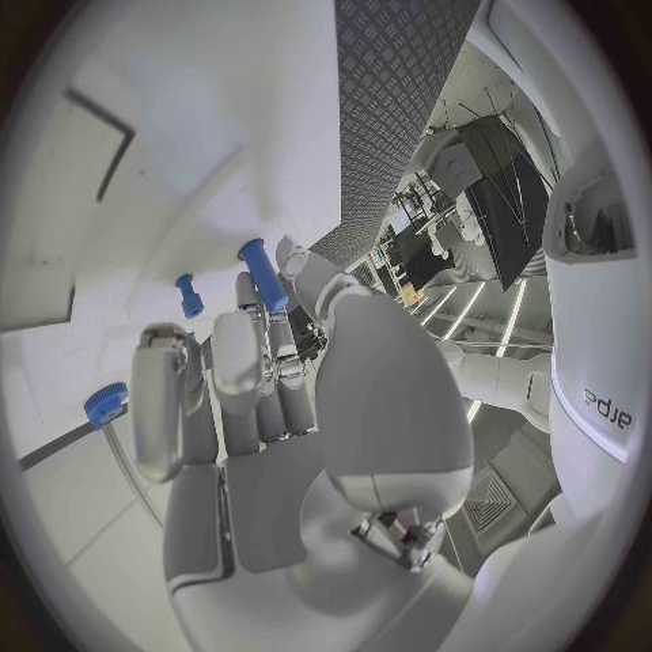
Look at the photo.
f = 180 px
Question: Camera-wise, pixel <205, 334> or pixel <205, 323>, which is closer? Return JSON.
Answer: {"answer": "pixel <205, 323>"}

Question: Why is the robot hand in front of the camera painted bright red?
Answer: It isn't red; the hand is grey and white.

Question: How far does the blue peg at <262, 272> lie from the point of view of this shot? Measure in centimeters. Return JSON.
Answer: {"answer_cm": 11.9}

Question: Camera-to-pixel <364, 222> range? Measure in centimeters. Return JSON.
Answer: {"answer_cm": 27.7}

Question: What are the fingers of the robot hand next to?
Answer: The robot's fingers are next to blue plastic pieces on a white surface.

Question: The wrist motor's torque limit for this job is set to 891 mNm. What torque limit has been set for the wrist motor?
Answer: 891 mNm

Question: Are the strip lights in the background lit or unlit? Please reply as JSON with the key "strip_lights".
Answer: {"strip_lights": "lit"}

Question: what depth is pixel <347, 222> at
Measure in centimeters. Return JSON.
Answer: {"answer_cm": 23.1}

